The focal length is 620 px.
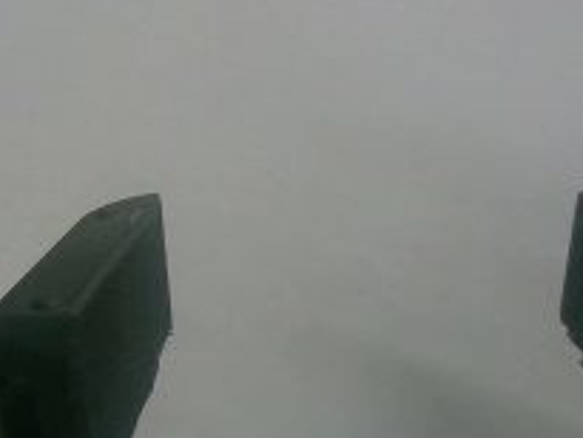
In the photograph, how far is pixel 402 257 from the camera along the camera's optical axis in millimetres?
153

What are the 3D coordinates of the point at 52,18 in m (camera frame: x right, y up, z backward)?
(-0.082, 0.069, -0.218)

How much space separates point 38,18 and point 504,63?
0.157 meters

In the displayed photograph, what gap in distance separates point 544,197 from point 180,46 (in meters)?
0.122

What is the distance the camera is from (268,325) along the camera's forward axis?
0.147 m

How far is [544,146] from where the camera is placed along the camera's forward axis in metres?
0.168

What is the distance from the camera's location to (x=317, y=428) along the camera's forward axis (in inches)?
5.20

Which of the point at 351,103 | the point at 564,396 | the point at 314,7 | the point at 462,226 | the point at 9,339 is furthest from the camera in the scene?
the point at 314,7

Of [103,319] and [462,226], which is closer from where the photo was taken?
[103,319]

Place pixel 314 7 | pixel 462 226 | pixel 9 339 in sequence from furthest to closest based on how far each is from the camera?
pixel 314 7 > pixel 462 226 > pixel 9 339

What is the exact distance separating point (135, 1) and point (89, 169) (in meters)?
0.073

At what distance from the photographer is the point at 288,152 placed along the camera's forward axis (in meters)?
0.175

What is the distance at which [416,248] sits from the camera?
0.154m

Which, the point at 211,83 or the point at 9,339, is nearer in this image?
the point at 9,339

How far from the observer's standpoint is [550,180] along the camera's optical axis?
16.2 cm

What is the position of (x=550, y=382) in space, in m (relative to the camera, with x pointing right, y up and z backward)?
(0.057, -0.036, -0.132)

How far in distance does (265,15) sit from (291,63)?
25mm

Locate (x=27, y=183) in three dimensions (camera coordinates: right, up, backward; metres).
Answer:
(-0.074, 0.010, -0.178)

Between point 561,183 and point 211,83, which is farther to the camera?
point 211,83

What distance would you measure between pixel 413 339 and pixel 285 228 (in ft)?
0.144

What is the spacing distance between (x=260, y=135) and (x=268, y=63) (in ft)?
0.095

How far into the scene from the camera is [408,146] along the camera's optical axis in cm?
17.3

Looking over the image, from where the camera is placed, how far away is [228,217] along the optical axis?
0.165 m
